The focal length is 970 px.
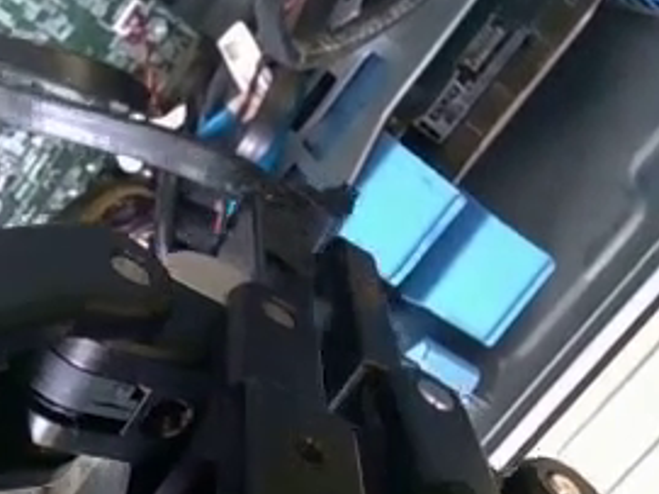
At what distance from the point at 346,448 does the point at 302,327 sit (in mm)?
28

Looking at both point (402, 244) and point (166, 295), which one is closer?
point (166, 295)

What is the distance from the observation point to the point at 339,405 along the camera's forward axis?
126 millimetres

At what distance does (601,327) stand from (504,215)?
0.221 feet

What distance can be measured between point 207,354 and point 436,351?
0.121 meters

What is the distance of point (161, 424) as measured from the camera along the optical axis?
0.108 metres

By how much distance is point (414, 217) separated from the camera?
0.217 meters

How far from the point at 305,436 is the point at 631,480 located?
40.8 centimetres

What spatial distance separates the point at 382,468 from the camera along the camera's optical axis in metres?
0.115

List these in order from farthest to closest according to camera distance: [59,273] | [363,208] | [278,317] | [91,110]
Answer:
[363,208] → [91,110] → [278,317] → [59,273]

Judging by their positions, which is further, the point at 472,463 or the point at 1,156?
the point at 1,156

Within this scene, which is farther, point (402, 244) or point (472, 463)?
point (402, 244)

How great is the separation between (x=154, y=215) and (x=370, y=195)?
85 millimetres

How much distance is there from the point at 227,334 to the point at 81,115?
52mm

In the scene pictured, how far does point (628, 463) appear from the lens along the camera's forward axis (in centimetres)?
45.9

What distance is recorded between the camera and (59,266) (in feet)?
0.336

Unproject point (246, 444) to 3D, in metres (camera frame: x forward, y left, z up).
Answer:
(0.089, 0.008, -0.018)

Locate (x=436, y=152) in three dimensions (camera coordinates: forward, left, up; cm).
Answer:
(21.8, -2.3, 2.1)

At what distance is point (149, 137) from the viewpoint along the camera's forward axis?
0.150 metres

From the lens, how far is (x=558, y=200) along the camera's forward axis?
272mm

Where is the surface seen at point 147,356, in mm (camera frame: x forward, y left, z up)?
(105, 20, -12)

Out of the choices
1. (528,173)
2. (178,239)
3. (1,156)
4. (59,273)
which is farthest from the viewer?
(1,156)

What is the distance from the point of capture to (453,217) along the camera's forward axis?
0.218 m
